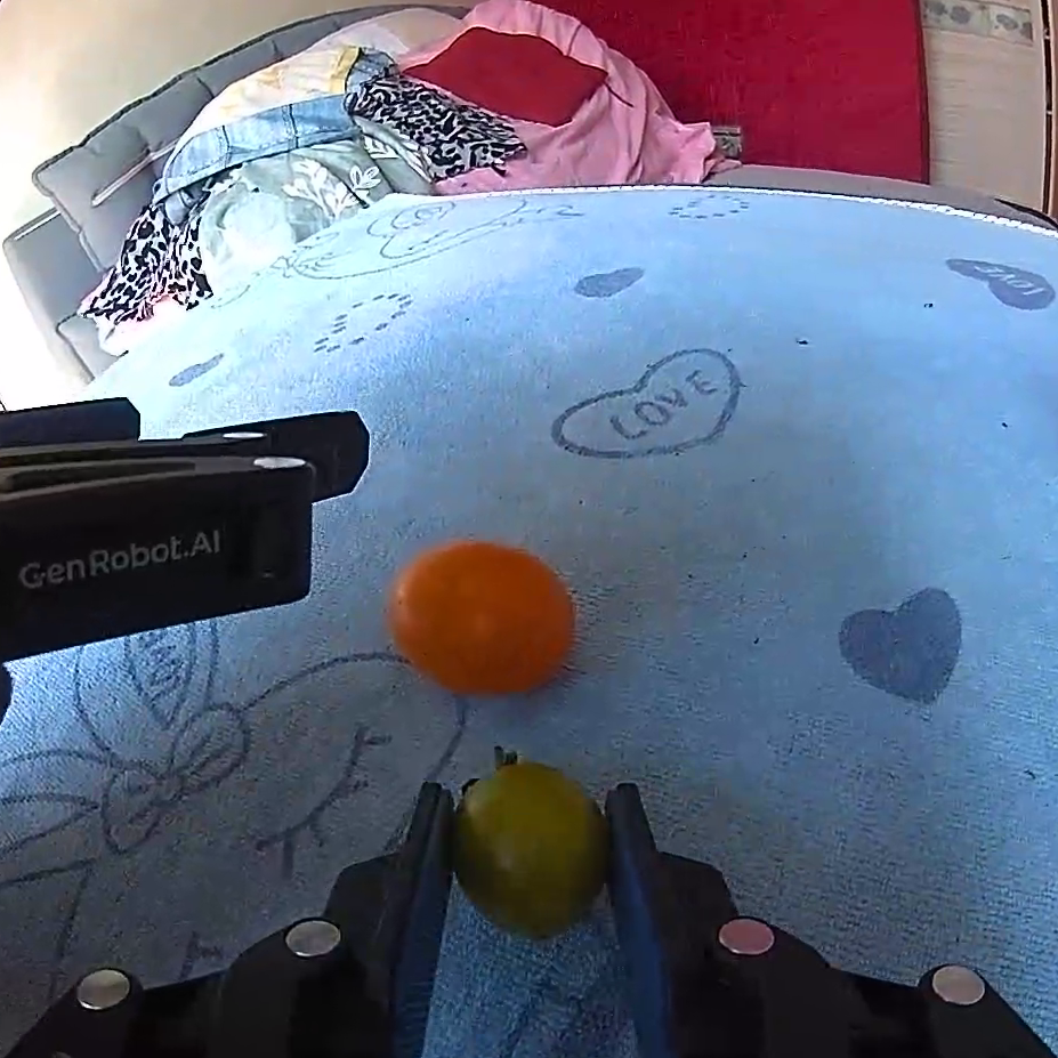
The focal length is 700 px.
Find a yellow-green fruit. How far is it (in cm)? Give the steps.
Pixel: (527, 829)
Endpoints: (531, 762), (531, 936)
Size in pixels = 936 − 762 = 174 px
True size ≈ 3.0 cm
Depth = focal length × true size ÷ size in pixels = 700 × 3.0 ÷ 174 = 12.1 cm
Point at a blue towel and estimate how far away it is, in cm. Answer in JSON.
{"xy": [914, 659], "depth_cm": 14.7}
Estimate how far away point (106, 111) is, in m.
1.24
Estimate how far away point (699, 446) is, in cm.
21.6
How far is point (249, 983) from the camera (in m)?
0.07
